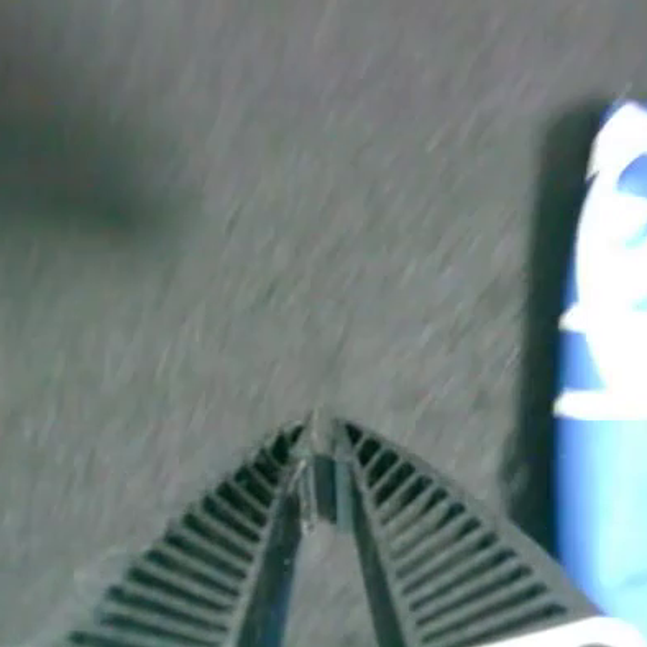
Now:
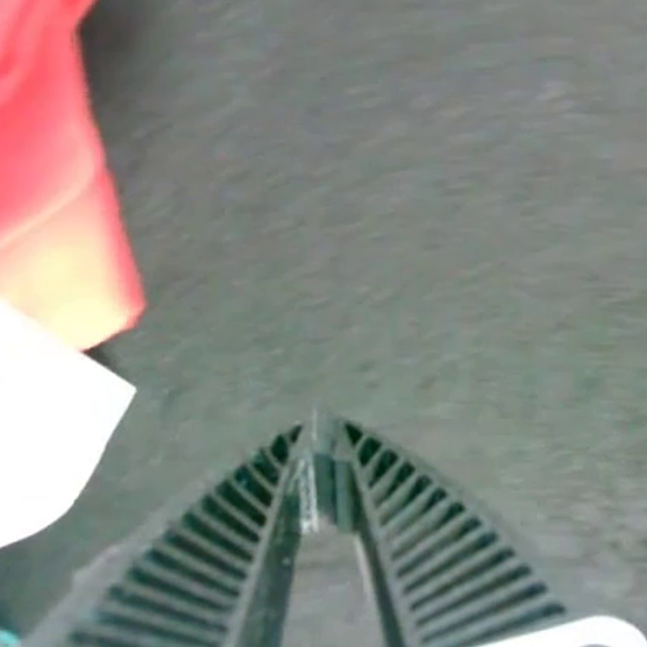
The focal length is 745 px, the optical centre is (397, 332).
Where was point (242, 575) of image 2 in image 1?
on the gripper
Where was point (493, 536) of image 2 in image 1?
on the gripper
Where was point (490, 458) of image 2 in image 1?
hidden
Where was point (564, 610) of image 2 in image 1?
on the gripper
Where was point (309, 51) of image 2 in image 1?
out of view
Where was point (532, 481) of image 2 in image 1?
hidden
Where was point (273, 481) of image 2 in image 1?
on the gripper
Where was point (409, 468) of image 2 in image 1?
on the gripper
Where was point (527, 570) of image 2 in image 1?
on the gripper
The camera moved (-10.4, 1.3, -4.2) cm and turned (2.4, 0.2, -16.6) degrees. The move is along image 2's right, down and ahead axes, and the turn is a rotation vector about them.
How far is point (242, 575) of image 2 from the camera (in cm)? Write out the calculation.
Match in image 1: it moves with the camera, so can't triangulate
Depth ≈ 9.3 cm
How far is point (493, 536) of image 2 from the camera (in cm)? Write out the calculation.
Match in image 1: it moves with the camera, so can't triangulate
Depth ≈ 9.8 cm
